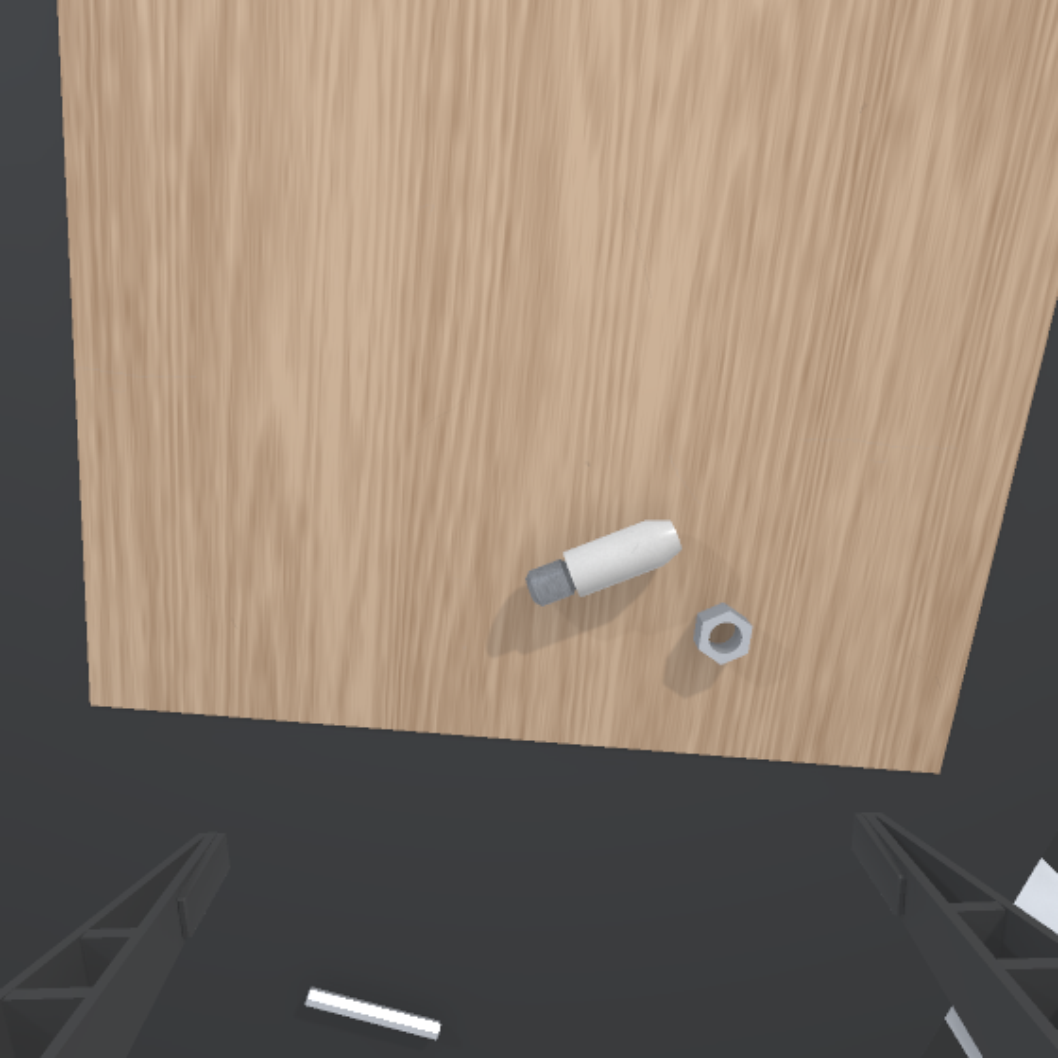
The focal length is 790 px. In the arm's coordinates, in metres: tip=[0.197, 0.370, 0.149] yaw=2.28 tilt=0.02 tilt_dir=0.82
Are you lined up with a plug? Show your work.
Plug: pixel (605, 562)
Spot straight below the gripper: (531, 597)
Gap right in the image ≈ 0.022 m
Gap up in the image ≈ 0.015 m
Image right, in the arm's axes = (cos(yaw), sin(yaw)) = (cos(2.28), sin(2.28)) = (-0.651, 0.759)
Image up, in the arm's axes = (-sin(yaw), cos(yaw)) = (-0.759, -0.651)
Move = gap right * image right + gap up * image up = 0.022 * (-0.651, 0.759) + 0.015 * (-0.759, -0.651) = (-0.026, 0.007) m
Target = tip + move = (0.197, 0.370) + (-0.026, 0.007) = (0.171, 0.377) m
Length of the move = sqrt((-0.026)^2 + 0.007^2) = 0.027 m
Lined up (within 0.02 m)? 0.027 >= 0.02, so no
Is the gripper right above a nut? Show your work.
Nut: pixel (728, 647)
Spot straight below the gripper: (531, 597)
Gap right in the image ≈ 0.063 m
Gap up in the image ≈ -0.019 m
Image right, in the arm's axes = (cos(yaw), sin(yaw)) = (cos(2.28), sin(2.28)) = (-0.651, 0.759)
Image up, in the arm's axes = (-sin(yaw), cos(yaw)) = (-0.759, -0.651)
Move = gap right * image right + gap up * image up = 0.063 * (-0.651, 0.759) + (-0.019) * (-0.759, -0.651) = (-0.027, 0.060) m
Target = tip + move = (0.197, 0.370) + (-0.027, 0.060) = (0.170, 0.430) m
Length of the move = sqrt((-0.027)^2 + 0.060^2) = 0.066 m
Lined up (within 0.02 m)? 0.066 >= 0.02, so no
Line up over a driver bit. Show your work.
Driver bit: pixel (373, 1013)
Spot straight below the gripper: (531, 597)
Gap right in the image ≈ -0.064 m
Gap up in the image ≈ -0.160 m
Image right, in the arm's axes = (cos(yaw), sin(yaw)) = (cos(2.28), sin(2.28)) = (-0.651, 0.759)
Image up, in the arm's axes = (-sin(yaw), cos(yaw)) = (-0.759, -0.651)
Move = gap right * image right + gap up * image up = -0.064 * (-0.651, 0.759) + (-0.160) * (-0.759, -0.651) = (0.163, 0.056) m
Target = tip + move = (0.197, 0.370) + (0.163, 0.056) = (0.360, 0.426) m
Length of the move = sqrt(0.163^2 + 0.056^2) = 0.172 m
Lined up to begin with (within 0.02 m)? 0.172 >= 0.02, so no
